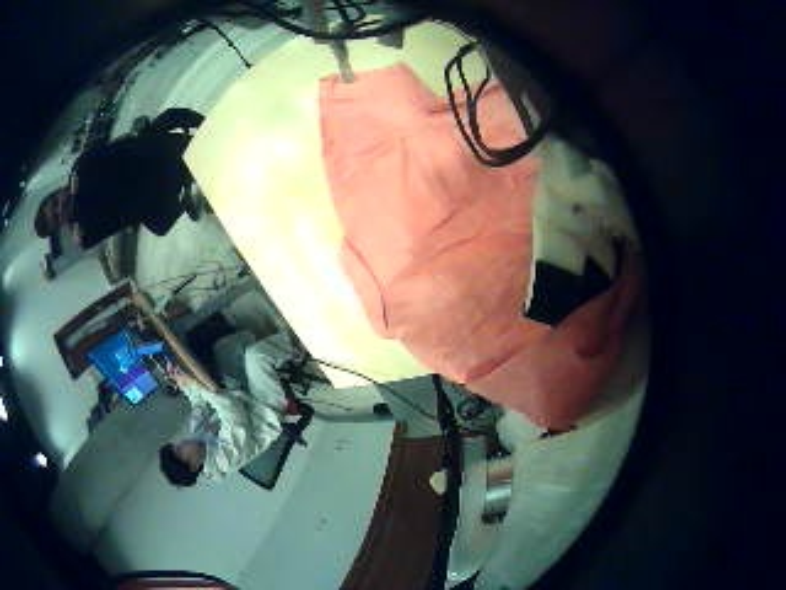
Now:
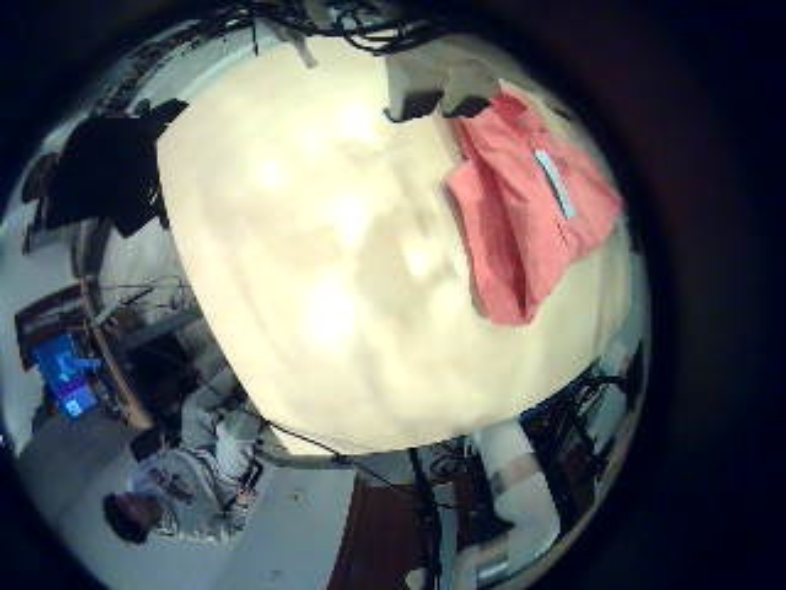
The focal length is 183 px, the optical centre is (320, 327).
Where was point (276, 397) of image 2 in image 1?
[322, 338]
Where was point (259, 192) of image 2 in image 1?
[291, 193]
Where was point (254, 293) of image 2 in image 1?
[299, 264]
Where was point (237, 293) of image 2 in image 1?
[287, 266]
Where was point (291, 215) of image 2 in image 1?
[317, 207]
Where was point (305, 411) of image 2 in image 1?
[344, 347]
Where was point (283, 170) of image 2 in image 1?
[305, 176]
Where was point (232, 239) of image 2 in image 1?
[277, 229]
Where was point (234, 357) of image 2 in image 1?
[289, 312]
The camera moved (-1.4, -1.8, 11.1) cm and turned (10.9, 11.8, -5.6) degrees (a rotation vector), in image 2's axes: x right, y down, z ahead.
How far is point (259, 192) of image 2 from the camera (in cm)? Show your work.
In image 1: (291, 193)
Lens distortion: too large to triangulate
Estimated depth ≈ 19.0 cm
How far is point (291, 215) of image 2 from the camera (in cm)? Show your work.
In image 1: (317, 207)
Lens distortion: too large to triangulate
Estimated depth ≈ 19.2 cm
